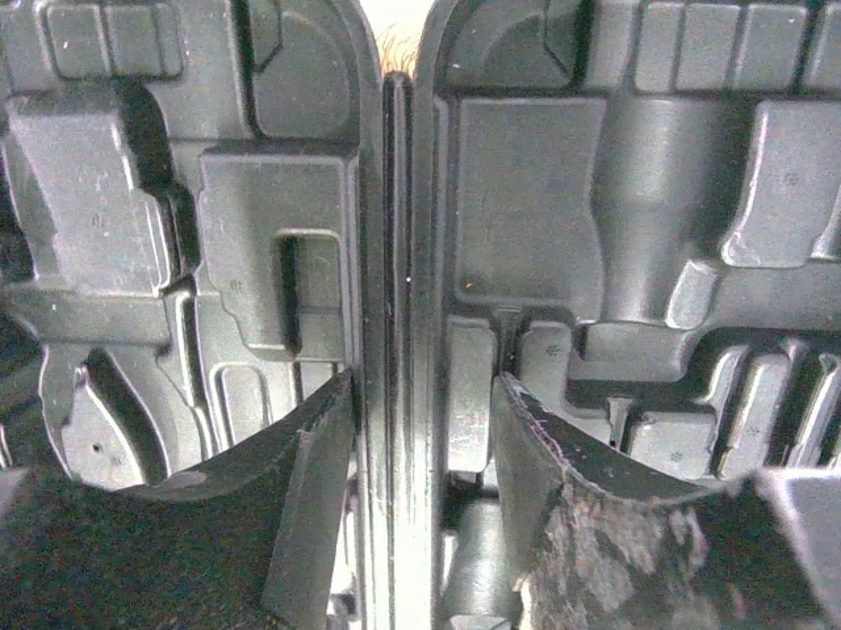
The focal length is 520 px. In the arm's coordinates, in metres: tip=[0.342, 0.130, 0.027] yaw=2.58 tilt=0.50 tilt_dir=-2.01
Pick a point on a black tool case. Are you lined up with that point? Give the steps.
Black tool case: at (565, 236)
Spot straight below the gripper: (422, 385)
Error right in the image ≈ 0.039 m
Error up in the image ≈ 0.042 m
Image right, in the arm's axes = (cos(yaw), sin(yaw)) = (cos(2.58), sin(2.58)) = (-0.846, 0.533)
Image up, in the arm's axes = (-sin(yaw), cos(yaw)) = (-0.533, -0.846)
Move = error right × image right + error up × image up = 0.039 × (-0.846, 0.533) + 0.042 × (-0.533, -0.846) = (-0.055, -0.015) m
Goal = tip + move = (0.342, 0.130) + (-0.055, -0.015) = (0.287, 0.115) m
Length of the move = √((-0.055)² + (-0.015)²) = 0.057 m
Lined up (within 0.02 m)? 0.057 ≥ 0.02, so no
